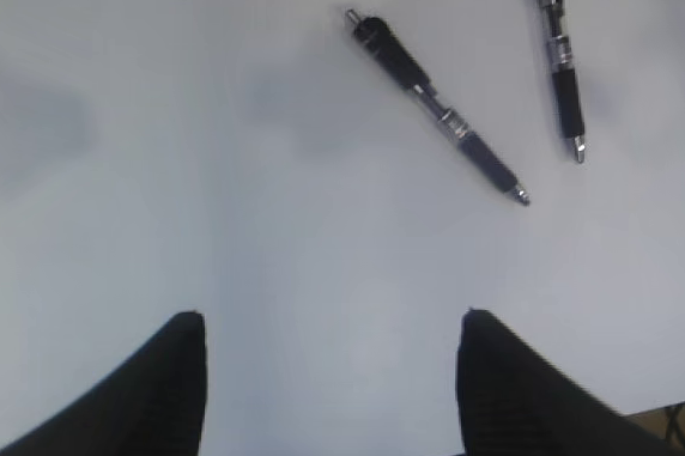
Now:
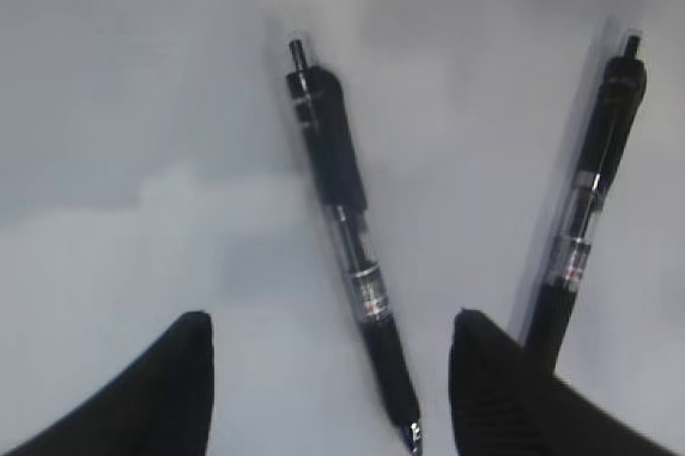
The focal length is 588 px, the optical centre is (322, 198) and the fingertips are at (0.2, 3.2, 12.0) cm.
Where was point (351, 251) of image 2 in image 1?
[434, 108]
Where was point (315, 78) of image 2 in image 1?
[369, 24]
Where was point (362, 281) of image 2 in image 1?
[447, 122]
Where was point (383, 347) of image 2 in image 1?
[477, 152]
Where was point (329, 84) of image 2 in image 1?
[378, 24]
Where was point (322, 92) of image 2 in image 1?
[377, 30]
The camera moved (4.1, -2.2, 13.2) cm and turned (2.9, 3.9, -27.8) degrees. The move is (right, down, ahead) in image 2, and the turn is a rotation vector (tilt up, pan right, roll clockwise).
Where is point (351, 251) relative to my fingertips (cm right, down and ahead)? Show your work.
In image 1: (434, 108)
Lens distortion: small
Corrected for the turn = (434, 108) rotated by (-2.9, -3.9, 27.8) degrees = (416, 190)
Shift in x = 416 - 351 = 65 px
Pixels from centre = 416 - 322 = 94 px
Depth = (focal length * move right - pixels from centre * move ahead) / shift = (588 * 4.1 - 94 * 13.2) / 65 = (2410.8 - 1240.8) / 65 = 1170 / 65 = 18.0 cm
Right of the camera = (x - centre x) * depth / focal length = (351 - 322) * 18.0 / 588 = 0.9 cm
Down from the camera = (y - centre y) * depth / focal length = (251 - 198) * 18.0 / 588 = 1.6 cm
From the fingertips = (right, down, depth) - fingertips = (0.9, 1.6, 18.0) - (0.2, 3.2, 12.0) = (0.7, -1.6, 6.0) cm
Would the fingertips close on that exact spot? no
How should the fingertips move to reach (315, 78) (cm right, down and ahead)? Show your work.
In image 1: (369, 24)
Lens distortion: small
Corrected for the turn = (369, 24) rotated by (-2.9, -3.9, 27.8) degrees = (397, 88)
Shift in x = 397 - 315 = 82 px
Pixels from centre = 397 - 322 = 75 px
Depth = (focal length * move right - pixels from centre * move ahead) / shift = (588 * 4.1 - 75 * 13.2) / 82 = (2410.8 - 990) / 82 = 1420.8 / 82 = 17.3 cm
Right of the camera = (x - centre x) * depth / focal length = (315 - 322) * 17.3 / 588 = -0.2 cm
Down from the camera = (y - centre y) * depth / focal length = (78 - 198) * 17.3 / 588 = -3.5 cm
From the fingertips = (right, down, depth) - fingertips = (-0.2, -3.5, 17.3) - (0.2, 3.2, 12.0) = (-0.4, -6.7, 5.3) cm
Would the fingertips close on that exact spot? no
